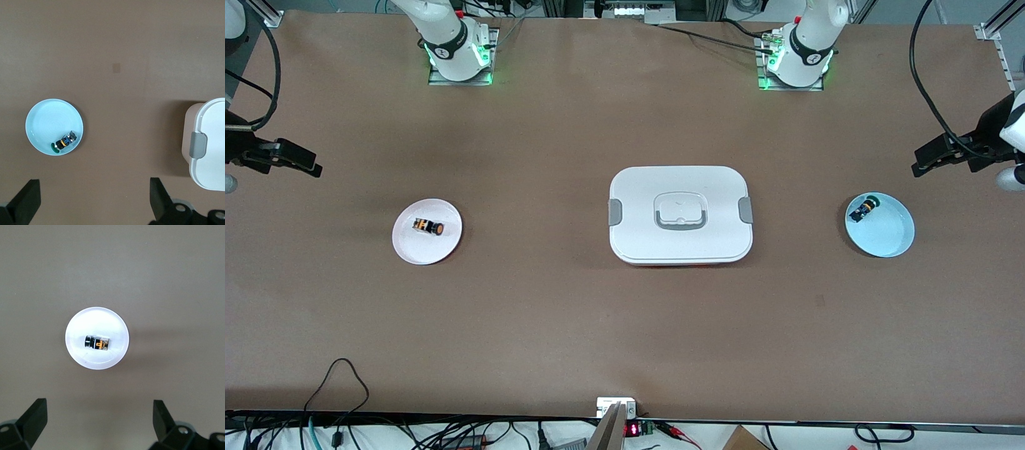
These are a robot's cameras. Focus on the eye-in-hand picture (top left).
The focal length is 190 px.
Prompt: width of the light blue plate at [44, 123] (cm)? No need to be exact. Tell me briefly.
Response: Probably around 19 centimeters.

Prompt: For the light blue plate at [44, 123] and the white lidded box at [221, 138], which is farther from the camera? Answer in a sentence.
Response: The light blue plate is the farther one.

Prompt: At what distance from the camera does the green cap at [63, 141] appear (cm)? No need to be exact. Answer in a sentence.
Response: That's 58 centimeters.

